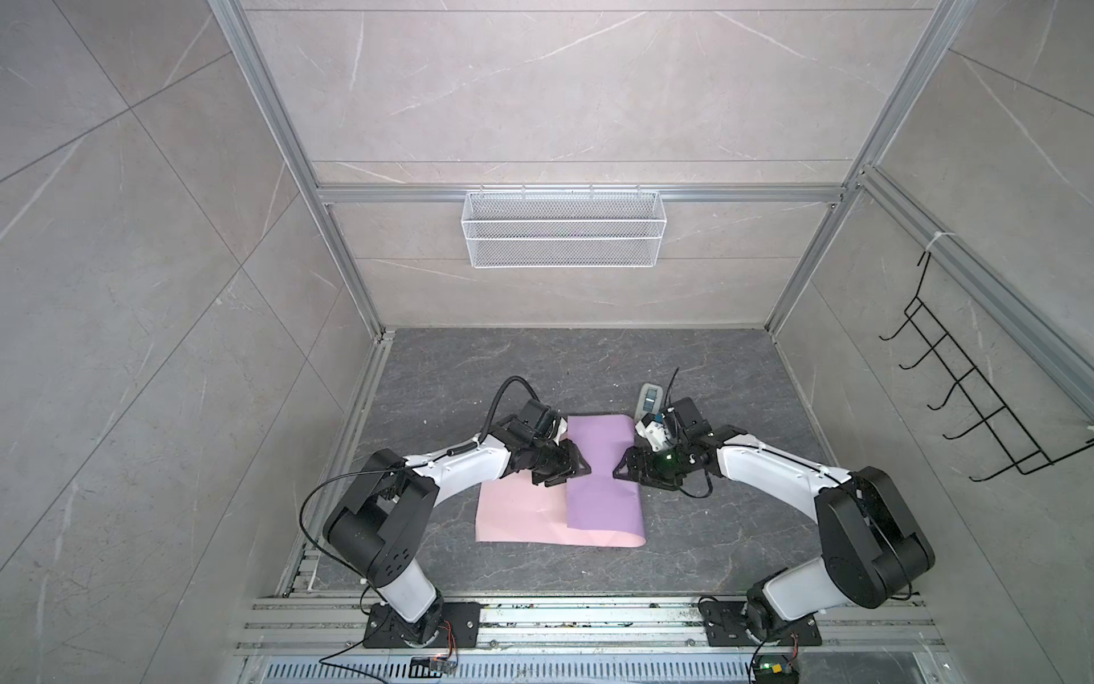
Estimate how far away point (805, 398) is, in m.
1.132
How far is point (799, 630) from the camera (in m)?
0.743
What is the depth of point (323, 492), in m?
0.965
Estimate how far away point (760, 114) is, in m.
0.827
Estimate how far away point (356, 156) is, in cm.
88.7
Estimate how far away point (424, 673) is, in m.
0.733
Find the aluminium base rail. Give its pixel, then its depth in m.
(523, 639), 0.743 m
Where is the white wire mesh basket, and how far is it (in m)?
(496, 236), 0.952 m
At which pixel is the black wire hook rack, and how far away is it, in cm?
(1025, 454), 59.8 cm
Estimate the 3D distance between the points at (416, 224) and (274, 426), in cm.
54.3
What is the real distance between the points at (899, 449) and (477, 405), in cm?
92.2
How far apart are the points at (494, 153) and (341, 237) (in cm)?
44.1
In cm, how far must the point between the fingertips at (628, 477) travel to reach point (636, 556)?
15.1
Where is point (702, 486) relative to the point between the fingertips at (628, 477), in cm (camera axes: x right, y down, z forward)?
10.8, -2.4, -14.2
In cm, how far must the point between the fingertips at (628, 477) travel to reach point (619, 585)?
20.4
